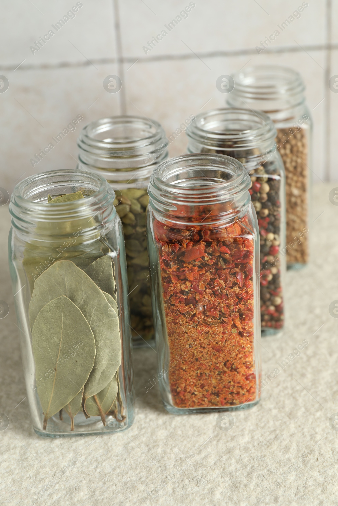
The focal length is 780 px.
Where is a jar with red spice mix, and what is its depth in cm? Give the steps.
Location: (206, 283)
Edges: (197, 155), (211, 410)
Apparent size = √((211 - 197)² + (410 - 155)²) = 255 px
Physical size ≈ 10.6 cm
Depth = focal length × physical size / apparent size = 780 × 10.6 / 255 = 32.4 cm
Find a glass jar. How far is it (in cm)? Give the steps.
Location: (71, 303)
Edges: (59, 172), (83, 433)
Apparent size = √((83 - 59)² + (433 - 172)²) = 262 px
Physical size ≈ 10.8 cm
Depth = focal length × physical size / apparent size = 780 × 10.8 / 262 = 32.2 cm
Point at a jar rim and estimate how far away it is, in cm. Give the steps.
Location: (62, 210)
Edges: (10, 203), (114, 195)
Apparent size = √((114 - 10)² + (203 - 195)²) = 104 px
Physical size ≈ 4.2 cm
Depth = focal length × physical size / apparent size = 780 × 4.2 / 104 = 31.5 cm
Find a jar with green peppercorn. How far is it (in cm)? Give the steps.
Location: (130, 185)
Edges: (120, 116), (146, 344)
Apparent size = √((146 - 120)² + (344 - 116)²) = 229 px
Physical size ≈ 10.7 cm
Depth = focal length × physical size / apparent size = 780 × 10.7 / 229 = 36.4 cm
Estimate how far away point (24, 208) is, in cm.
30.7
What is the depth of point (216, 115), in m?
0.39
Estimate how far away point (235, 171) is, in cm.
32.6
